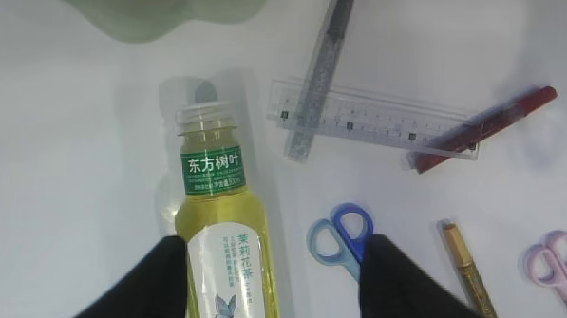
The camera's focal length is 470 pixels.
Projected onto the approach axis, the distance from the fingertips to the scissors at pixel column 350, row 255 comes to 8.1 inches.
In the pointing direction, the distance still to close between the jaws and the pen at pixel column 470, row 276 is 8.2 inches.
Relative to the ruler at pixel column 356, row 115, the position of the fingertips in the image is lower.
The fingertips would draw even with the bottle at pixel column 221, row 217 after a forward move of 6.0 inches.
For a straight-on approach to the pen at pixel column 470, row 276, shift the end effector 6.2 inches right and 6.2 inches down.
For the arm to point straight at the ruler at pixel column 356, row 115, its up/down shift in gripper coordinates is 1.4 inches down.
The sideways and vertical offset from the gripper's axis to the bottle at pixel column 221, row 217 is 1.2 inches left and 2.9 inches down.
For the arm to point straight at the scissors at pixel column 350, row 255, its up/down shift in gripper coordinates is 5.4 inches down.
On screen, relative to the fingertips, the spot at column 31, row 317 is lower.
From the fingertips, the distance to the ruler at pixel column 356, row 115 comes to 10.0 inches.
